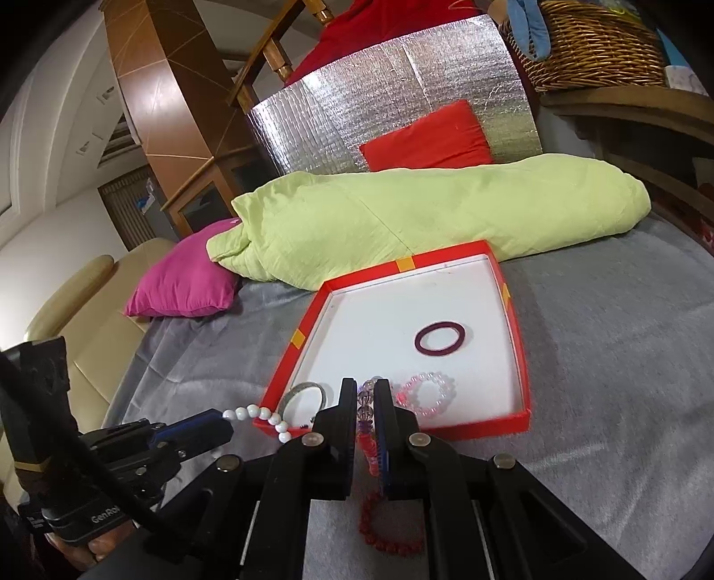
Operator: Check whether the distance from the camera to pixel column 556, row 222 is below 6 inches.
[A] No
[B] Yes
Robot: A
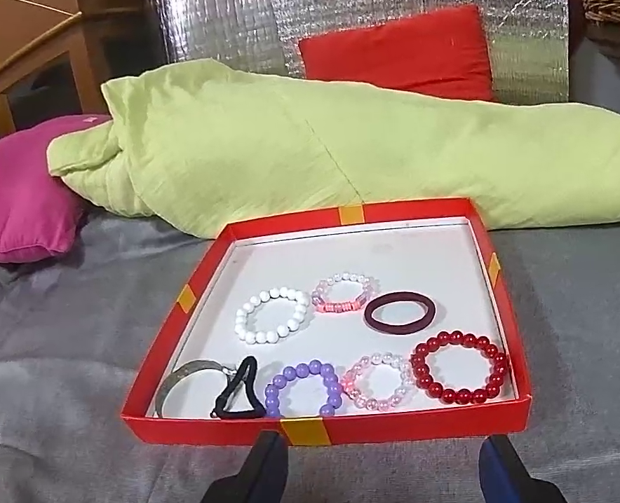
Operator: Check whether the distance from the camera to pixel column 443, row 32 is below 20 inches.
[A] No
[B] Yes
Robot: A
